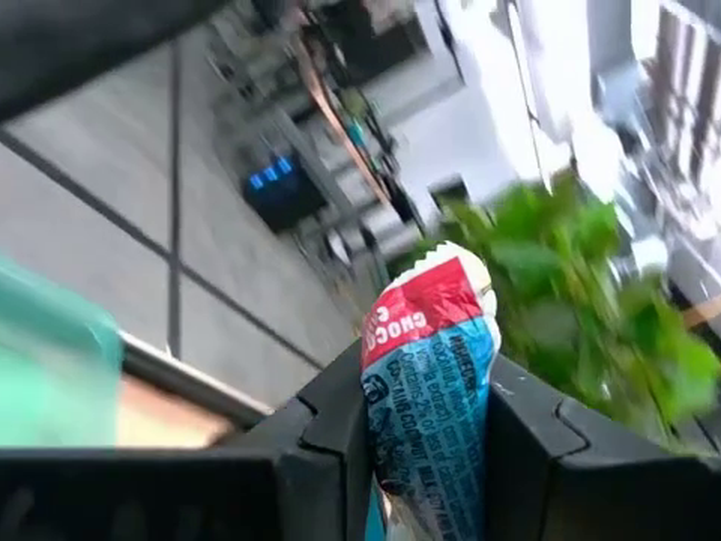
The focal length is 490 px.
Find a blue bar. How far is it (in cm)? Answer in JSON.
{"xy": [419, 436], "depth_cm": 7.7}
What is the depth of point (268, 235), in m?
3.84
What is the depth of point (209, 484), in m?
0.04
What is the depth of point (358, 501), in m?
0.07
